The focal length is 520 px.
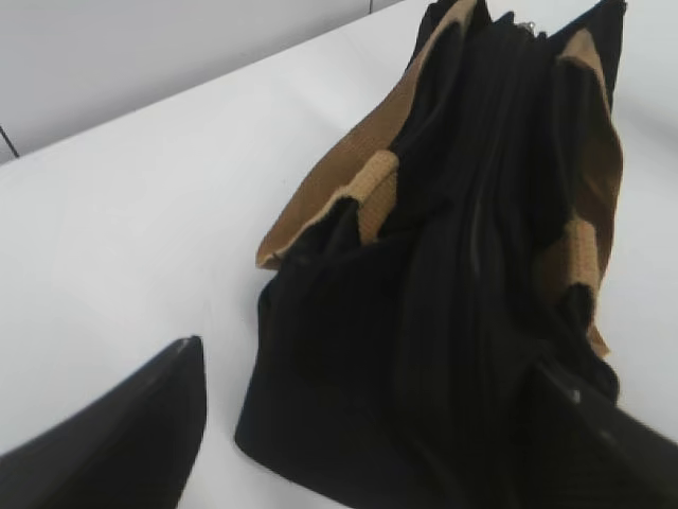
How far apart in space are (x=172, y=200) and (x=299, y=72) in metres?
0.167

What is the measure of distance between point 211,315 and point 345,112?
0.674 feet

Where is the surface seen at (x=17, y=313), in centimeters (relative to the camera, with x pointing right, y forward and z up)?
(-19.0, 30.6, -4.3)

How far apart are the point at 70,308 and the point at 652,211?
0.415 m

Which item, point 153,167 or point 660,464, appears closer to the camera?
point 660,464

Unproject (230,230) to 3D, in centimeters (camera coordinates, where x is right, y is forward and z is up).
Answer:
(-7.8, 36.0, 0.6)

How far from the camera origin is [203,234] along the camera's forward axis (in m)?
0.355

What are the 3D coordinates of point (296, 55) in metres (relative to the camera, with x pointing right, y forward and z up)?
(-0.041, 0.465, 0.164)

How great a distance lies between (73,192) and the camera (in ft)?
1.176

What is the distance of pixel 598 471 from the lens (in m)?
0.076

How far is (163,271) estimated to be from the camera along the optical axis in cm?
33.6

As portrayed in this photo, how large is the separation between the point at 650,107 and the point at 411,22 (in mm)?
231

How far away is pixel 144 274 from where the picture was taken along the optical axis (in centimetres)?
33.3

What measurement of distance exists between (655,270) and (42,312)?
0.406 metres

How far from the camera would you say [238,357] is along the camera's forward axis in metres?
0.311

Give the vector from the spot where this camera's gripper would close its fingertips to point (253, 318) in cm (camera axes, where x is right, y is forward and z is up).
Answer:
(-5.8, 20.6, -1.7)

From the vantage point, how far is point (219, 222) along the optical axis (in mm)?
363

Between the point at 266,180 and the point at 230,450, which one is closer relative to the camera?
the point at 230,450

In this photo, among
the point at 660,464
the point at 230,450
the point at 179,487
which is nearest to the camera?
the point at 660,464

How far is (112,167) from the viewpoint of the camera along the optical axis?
376 mm

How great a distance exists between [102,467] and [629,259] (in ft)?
1.276

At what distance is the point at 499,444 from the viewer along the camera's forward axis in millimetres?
115

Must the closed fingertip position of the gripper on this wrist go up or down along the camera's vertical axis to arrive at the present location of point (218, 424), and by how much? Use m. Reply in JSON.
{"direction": "down", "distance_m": 0.069}

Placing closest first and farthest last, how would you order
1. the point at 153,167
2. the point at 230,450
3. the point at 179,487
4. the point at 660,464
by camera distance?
the point at 660,464
the point at 179,487
the point at 230,450
the point at 153,167

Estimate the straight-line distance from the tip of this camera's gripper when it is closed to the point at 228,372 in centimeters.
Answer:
20.3

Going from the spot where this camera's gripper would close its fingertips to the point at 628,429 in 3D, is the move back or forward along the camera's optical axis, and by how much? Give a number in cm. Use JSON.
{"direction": "back", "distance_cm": 3.9}

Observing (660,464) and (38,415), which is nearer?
(660,464)
